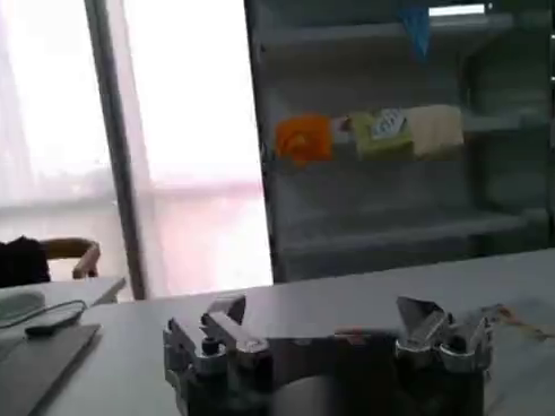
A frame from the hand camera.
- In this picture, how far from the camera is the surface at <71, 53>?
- 1.78 m
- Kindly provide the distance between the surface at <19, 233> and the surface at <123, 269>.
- 0.53 m
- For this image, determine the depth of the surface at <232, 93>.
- 1.76 m
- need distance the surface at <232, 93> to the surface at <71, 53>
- 0.76 m
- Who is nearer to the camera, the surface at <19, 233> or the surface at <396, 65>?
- the surface at <396, 65>
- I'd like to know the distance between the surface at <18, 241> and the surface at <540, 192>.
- 2.15 m
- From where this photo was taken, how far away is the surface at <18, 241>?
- 1.67 m
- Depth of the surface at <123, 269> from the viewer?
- 1.91 m
